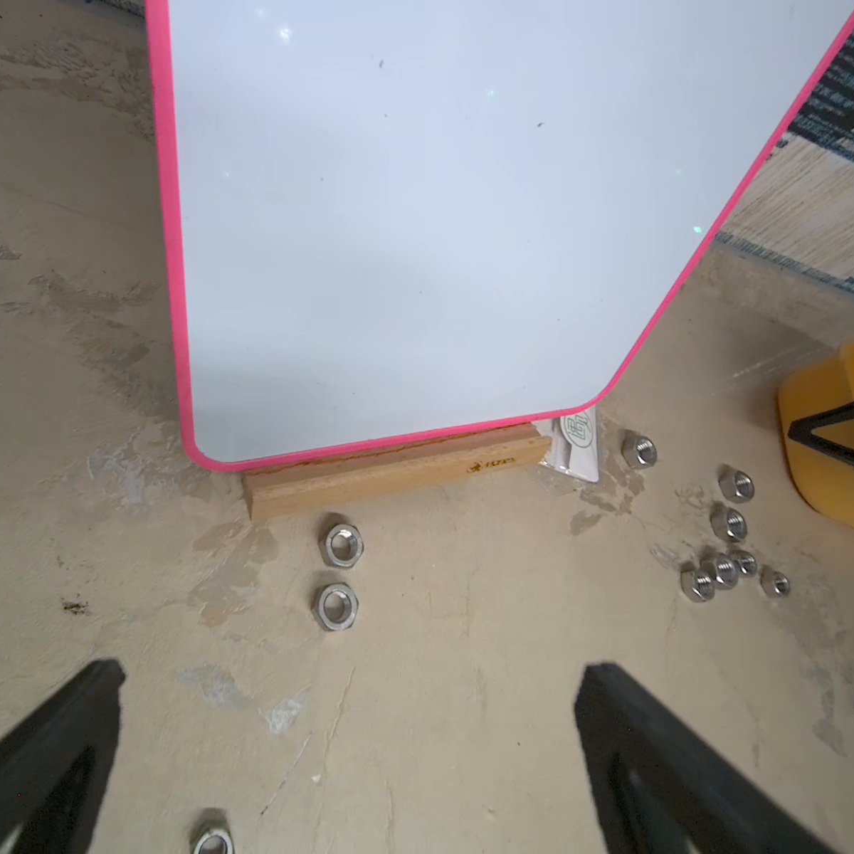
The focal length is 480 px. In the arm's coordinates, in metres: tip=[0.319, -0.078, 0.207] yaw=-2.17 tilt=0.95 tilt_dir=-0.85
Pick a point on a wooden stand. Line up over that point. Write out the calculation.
Wooden stand: at (315, 485)
Where the gripper would land: (248, 668)
Gap right in the image ≈ 0.019 m
Gap up in the image ≈ 0.079 m
Image right, in the arm's axes = (cos(yaw), sin(yaw)) = (cos(-2.17), sin(-2.17)) = (-0.564, -0.826)
Image up, in the arm's axes = (-sin(yaw), cos(yaw)) = (0.826, -0.564)
Move = gap right * image right + gap up * image up = 0.019 * (-0.564, -0.826) + 0.079 * (0.826, -0.564) = (0.055, -0.060) m
New position = tip + move = (0.319, -0.078) + (0.055, -0.060) = (0.374, -0.138) m
Length of the move = sqrt(0.055^2 + (-0.060)^2) = 0.081 m
Lined up already (within 0.02 m)? 0.081 >= 0.02, so no
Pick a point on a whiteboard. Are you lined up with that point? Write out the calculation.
Whiteboard: at (452, 182)
Where the gripper would land: (248, 668)
Gap right in the image ≈ 0.040 m
Gap up in the image ≈ 0.157 m
Image right, in the arm's axes = (cos(yaw), sin(yaw)) = (cos(-2.17), sin(-2.17)) = (-0.564, -0.826)
Image up, in the arm's axes = (-sin(yaw), cos(yaw)) = (0.826, -0.564)
Move = gap right * image right + gap up * image up = 0.040 * (-0.564, -0.826) + 0.157 * (0.826, -0.564) = (0.107, -0.122) m
New position = tip + move = (0.319, -0.078) + (0.107, -0.122) = (0.426, -0.200) m
Length of the move = sqrt(0.107^2 + (-0.122)^2) = 0.162 m
Lined up (within 0.02 m)? 0.162 >= 0.02, so no
